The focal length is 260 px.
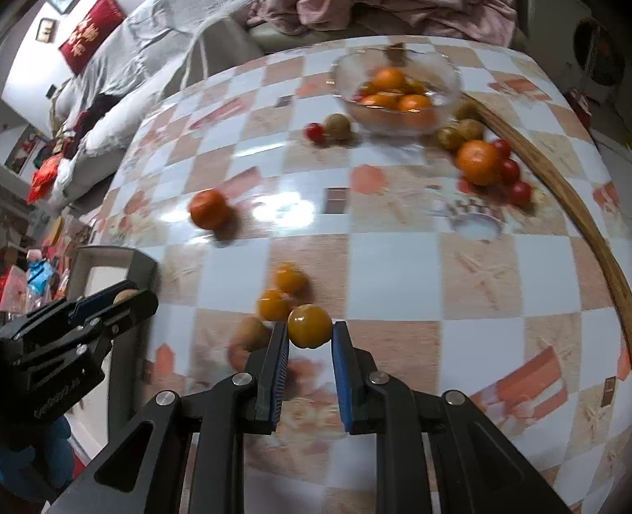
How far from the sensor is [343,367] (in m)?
0.081

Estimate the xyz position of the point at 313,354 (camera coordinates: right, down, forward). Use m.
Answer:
(-0.001, 0.066, 0.164)

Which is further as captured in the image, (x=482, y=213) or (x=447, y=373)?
(x=482, y=213)

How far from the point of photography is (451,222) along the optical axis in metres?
0.168

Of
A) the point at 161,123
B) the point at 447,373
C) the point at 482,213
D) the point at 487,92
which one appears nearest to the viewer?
the point at 447,373

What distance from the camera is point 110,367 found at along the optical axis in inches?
6.58

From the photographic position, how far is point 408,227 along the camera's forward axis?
0.580 ft

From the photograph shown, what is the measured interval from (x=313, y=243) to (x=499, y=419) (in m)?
0.191

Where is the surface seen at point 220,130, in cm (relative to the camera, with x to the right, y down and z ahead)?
(-12.4, -16.7, 28.9)

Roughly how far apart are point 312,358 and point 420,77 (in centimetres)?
29.4

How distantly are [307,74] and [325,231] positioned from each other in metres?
0.252

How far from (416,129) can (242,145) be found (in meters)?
0.187

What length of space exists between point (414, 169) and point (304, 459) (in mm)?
238

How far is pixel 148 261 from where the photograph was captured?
227mm

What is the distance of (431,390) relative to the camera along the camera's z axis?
5.27 inches

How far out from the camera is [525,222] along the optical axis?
15.0cm

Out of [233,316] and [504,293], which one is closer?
[504,293]

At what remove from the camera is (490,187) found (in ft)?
0.550

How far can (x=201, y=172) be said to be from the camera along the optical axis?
26.6 cm

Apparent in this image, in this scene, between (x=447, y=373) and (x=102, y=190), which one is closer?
(x=447, y=373)

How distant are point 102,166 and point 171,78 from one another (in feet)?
3.140

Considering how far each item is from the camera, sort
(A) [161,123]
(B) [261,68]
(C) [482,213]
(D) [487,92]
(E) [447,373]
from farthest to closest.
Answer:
(A) [161,123] → (B) [261,68] → (D) [487,92] → (C) [482,213] → (E) [447,373]

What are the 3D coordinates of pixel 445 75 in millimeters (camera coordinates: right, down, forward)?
(130, -182, 182)
